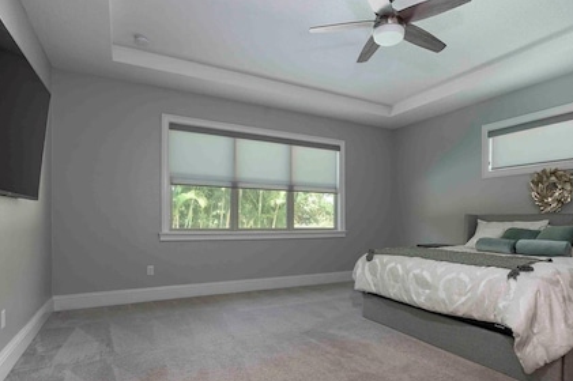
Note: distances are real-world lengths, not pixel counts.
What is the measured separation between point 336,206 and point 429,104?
2.15 metres

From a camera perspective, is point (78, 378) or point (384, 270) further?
point (384, 270)

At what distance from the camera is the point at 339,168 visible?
6.06 metres

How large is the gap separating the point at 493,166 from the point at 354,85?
2185mm

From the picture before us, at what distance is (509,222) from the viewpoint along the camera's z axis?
160 inches

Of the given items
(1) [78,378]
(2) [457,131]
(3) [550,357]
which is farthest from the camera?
(2) [457,131]

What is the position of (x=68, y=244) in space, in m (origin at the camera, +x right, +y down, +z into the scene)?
(-2.43, 0.64, 4.43)

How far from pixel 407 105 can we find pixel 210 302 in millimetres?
3960

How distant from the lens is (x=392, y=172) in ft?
21.2

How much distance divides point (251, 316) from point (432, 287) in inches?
77.1

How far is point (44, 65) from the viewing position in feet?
13.4

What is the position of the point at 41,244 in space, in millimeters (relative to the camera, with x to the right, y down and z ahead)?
(-2350, 550, 3847)

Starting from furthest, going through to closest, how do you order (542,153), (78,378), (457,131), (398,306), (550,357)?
(457,131)
(542,153)
(398,306)
(78,378)
(550,357)

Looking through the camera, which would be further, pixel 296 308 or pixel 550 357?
pixel 296 308

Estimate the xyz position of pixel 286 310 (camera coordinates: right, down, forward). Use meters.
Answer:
(0.02, 1.35, 3.96)

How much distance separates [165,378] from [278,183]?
3.58 m

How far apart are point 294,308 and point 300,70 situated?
285 centimetres

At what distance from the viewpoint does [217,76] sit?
15.3 feet

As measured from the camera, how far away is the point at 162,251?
481cm

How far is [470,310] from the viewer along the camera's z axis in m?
2.34

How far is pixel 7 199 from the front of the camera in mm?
2756

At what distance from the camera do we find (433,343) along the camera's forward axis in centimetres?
267

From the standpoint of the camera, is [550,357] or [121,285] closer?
[550,357]
